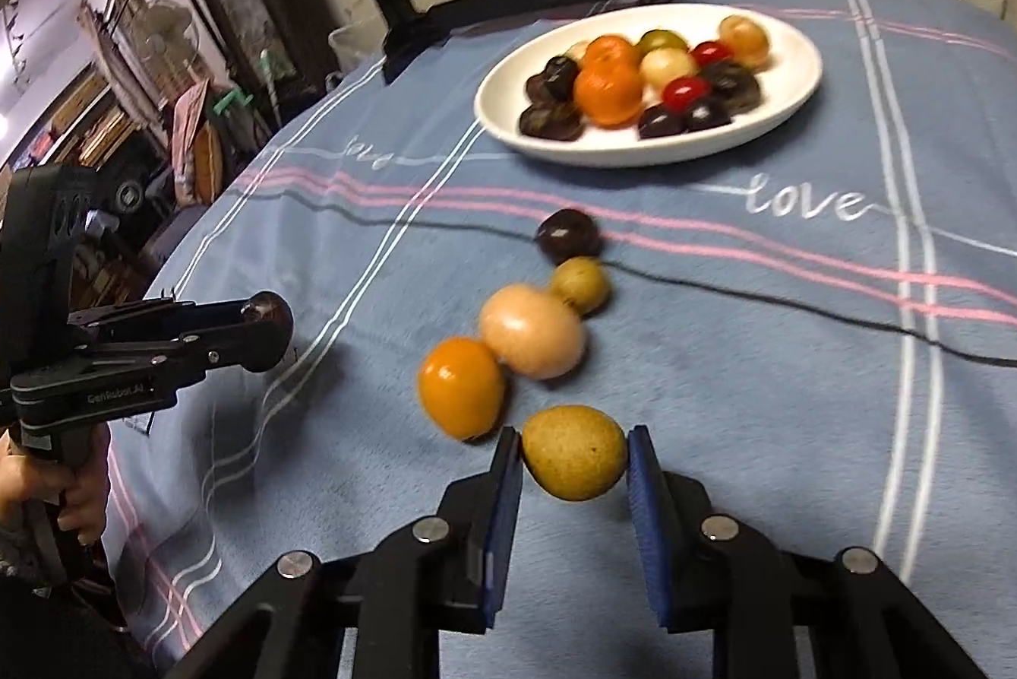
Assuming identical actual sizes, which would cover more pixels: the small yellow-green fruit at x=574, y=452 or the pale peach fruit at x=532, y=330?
the small yellow-green fruit
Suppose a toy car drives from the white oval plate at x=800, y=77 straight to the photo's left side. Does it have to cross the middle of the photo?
yes
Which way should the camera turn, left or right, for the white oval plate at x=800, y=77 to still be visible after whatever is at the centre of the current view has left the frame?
right
